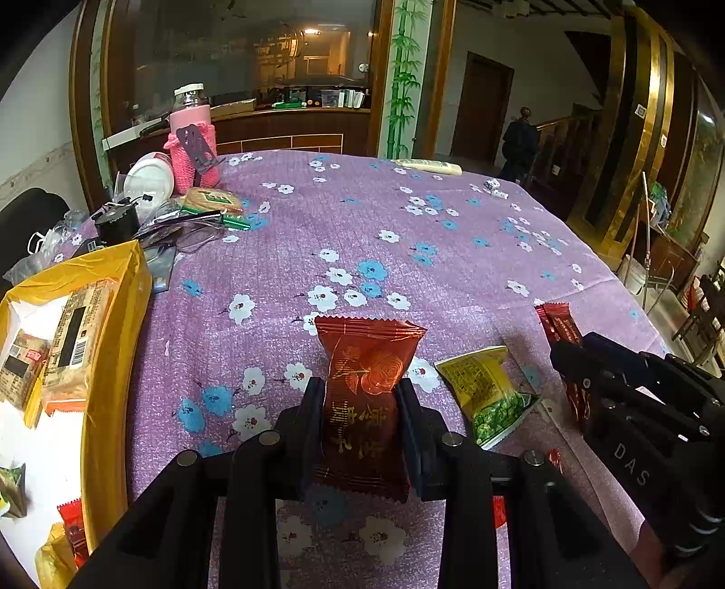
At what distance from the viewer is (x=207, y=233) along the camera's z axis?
26.7 centimetres

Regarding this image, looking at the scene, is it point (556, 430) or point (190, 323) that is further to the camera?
point (190, 323)

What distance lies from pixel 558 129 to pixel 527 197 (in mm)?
3059

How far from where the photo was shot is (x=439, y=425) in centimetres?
8.6

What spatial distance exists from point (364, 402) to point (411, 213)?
30.1cm

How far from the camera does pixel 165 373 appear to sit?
15.1 cm

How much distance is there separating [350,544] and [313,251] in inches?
9.28

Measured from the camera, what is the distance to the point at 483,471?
0.061 m

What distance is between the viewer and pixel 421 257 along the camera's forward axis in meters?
0.271

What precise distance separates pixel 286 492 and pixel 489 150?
16.856 feet

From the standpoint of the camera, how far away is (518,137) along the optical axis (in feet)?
6.927

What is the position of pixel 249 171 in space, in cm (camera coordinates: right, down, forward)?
(-18.9, -24.6, 41.5)

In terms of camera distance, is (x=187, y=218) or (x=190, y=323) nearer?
(x=190, y=323)

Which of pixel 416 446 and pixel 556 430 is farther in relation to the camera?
pixel 556 430

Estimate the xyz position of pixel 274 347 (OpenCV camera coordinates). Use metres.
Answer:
(-0.054, 0.023, 0.175)

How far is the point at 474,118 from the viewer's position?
3.402 m

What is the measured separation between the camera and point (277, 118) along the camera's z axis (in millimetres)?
834
